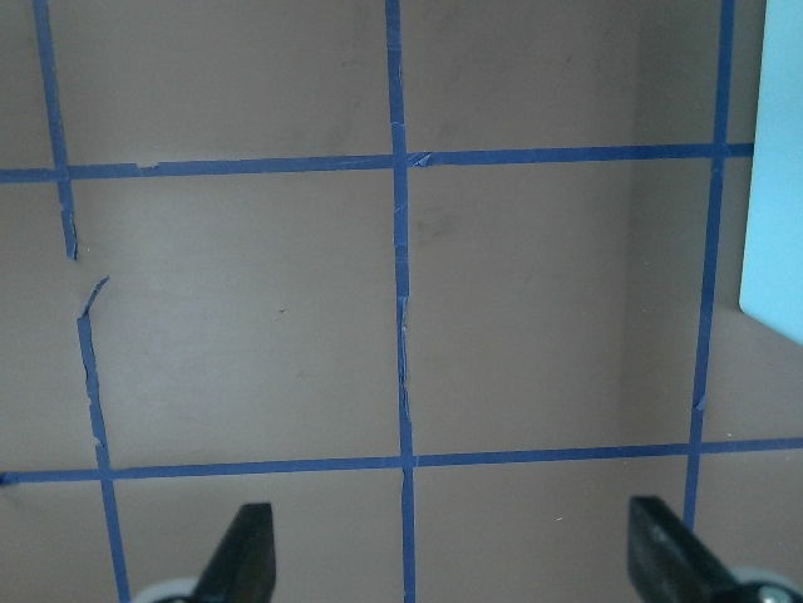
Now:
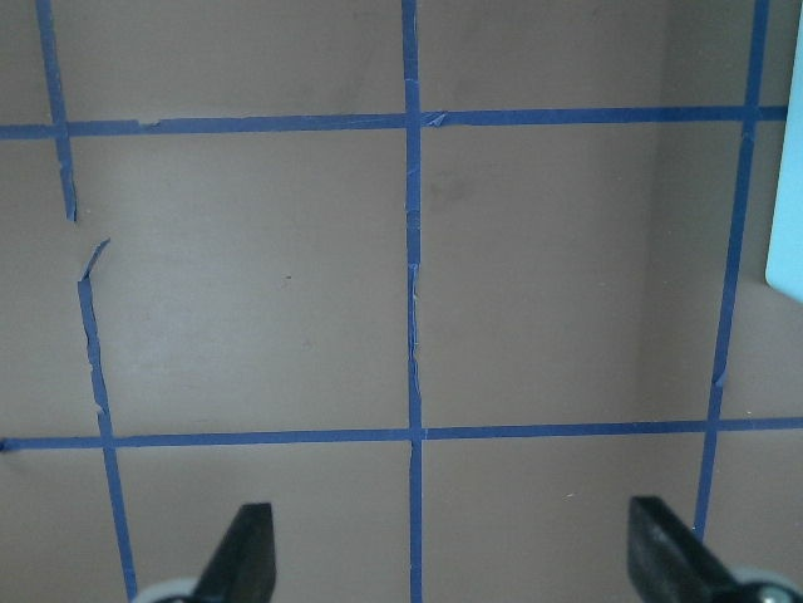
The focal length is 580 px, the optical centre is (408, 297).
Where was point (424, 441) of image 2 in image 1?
[416, 468]
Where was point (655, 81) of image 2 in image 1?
[628, 121]
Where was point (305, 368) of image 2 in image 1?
[299, 399]
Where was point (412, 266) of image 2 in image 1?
[401, 299]
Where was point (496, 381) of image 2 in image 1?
[484, 408]
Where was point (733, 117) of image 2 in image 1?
[703, 154]
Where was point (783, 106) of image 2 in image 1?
[750, 143]
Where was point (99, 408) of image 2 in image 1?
[97, 441]
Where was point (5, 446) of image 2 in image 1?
[4, 480]
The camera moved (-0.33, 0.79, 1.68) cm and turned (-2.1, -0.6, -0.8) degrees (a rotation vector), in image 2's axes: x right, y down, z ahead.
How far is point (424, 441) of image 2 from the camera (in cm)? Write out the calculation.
Same point in image 1: (416, 468)
Lens distortion: small
Corrected for the turn = (416, 468) rotated by (2.1, 0.6, 0.8) degrees = (420, 445)
Parallax in x = 420 - 424 = -4 px, too small to triangulate
Depth by eye: about 46.7 cm
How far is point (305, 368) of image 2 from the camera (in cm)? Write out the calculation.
Same point in image 1: (299, 399)
Lens distortion: small
Corrected for the turn = (299, 399) rotated by (2.1, 0.6, 0.8) degrees = (305, 376)
Parallax in y = 376 - 368 = 8 px, too small to triangulate
Depth by eye: about 45.0 cm
